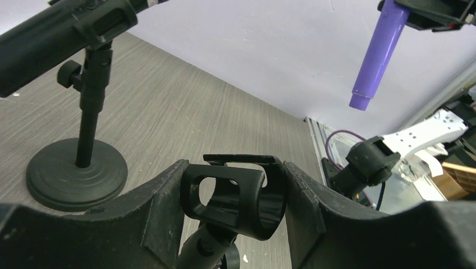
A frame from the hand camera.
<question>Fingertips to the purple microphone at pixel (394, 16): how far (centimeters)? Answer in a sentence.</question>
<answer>Right now, the purple microphone at pixel (394, 16) is 31.6 cm from the gripper tips.</answer>
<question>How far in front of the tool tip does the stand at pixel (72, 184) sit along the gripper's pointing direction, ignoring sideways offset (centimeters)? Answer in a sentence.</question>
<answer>Depth-wise, along the approach, the stand at pixel (72, 184) lies in front of the fingers by 5.7 cm.</answer>
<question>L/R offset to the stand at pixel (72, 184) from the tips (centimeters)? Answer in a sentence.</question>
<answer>The lateral offset of the stand at pixel (72, 184) from the gripper fingertips is 19.5 cm to the left.</answer>
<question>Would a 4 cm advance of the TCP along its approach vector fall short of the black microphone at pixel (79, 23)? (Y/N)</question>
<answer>Y</answer>
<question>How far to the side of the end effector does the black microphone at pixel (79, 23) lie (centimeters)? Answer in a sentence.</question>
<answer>To be in line with the black microphone at pixel (79, 23), the fingertips should slide 11.2 cm to the left.</answer>
